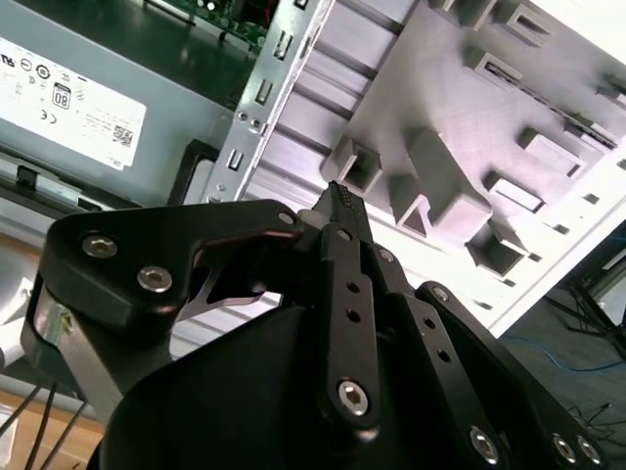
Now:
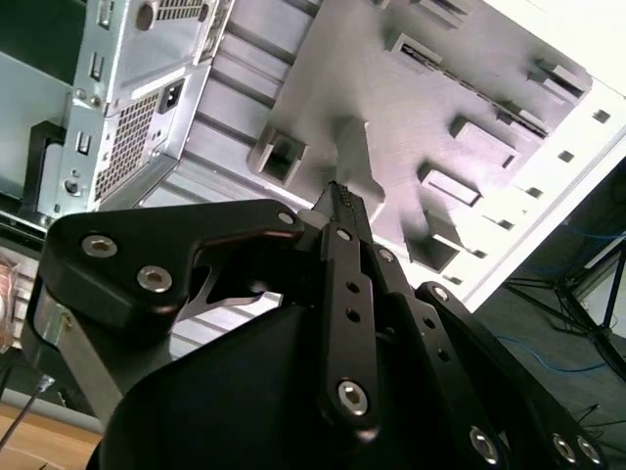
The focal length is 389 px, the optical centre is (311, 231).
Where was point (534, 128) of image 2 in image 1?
[604, 140]
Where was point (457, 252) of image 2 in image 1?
[521, 256]
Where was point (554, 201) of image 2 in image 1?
[611, 208]
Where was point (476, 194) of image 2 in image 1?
[540, 201]
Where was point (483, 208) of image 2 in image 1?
[545, 214]
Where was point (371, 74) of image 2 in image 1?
[448, 89]
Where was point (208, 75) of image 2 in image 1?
[292, 90]
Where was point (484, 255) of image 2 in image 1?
[539, 258]
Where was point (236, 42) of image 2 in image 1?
[320, 58]
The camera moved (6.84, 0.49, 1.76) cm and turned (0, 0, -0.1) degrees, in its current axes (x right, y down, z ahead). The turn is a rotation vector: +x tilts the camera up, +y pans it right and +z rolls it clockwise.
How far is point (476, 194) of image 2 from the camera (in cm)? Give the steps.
Match in image 1: (540, 201)
Lens distortion: small
Without the rotation = (540, 201) rotated by (0, 0, 0.1) degrees = (540, 201)
Parallax in x = 540 - 476 = 64 px
Pixels from centre = 540 - 311 = 229 px
Depth = (focal length * move right - pixels from centre * move ahead) / parallax = (389 * 6.84 - 229 * 1.76) / 64 = (2660.76 - 403.04) / 64 = 2257.72 / 64 = 35.3 cm
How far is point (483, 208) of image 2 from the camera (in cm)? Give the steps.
Match in image 1: (545, 214)
Lens distortion: small
Without the rotation = (545, 214) rotated by (0, 0, 0.1) degrees = (545, 214)
Parallax in x = 545 - 483 = 62 px
Pixels from centre = 545 - 311 = 234 px
Depth = (focal length * move right - pixels from centre * move ahead) / parallax = (389 * 6.84 - 234 * 1.76) / 62 = (2660.76 - 411.84) / 62 = 2248.92 / 62 = 36.3 cm
